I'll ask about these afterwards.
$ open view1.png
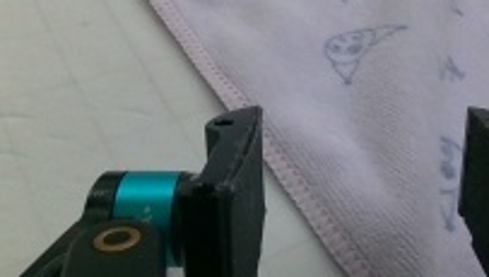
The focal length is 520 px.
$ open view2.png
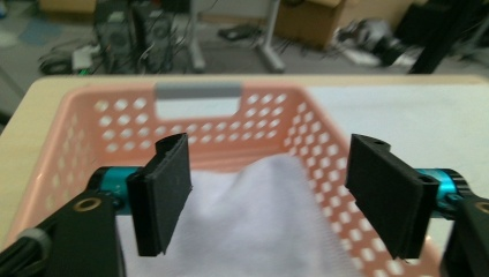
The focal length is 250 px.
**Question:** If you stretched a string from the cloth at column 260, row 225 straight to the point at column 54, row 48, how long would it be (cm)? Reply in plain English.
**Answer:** About 207.7 cm, straight-line.

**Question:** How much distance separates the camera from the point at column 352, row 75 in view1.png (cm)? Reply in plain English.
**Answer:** Roughly 17.0 cm.

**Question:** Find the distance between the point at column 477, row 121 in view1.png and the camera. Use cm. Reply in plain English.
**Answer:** Around 9.2 cm.

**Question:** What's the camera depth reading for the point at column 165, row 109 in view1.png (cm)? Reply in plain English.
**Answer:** The depth is 15.0 cm.

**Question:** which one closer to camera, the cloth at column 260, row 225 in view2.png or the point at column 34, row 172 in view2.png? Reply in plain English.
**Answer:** I'd say the point at column 34, row 172 in view2.png.

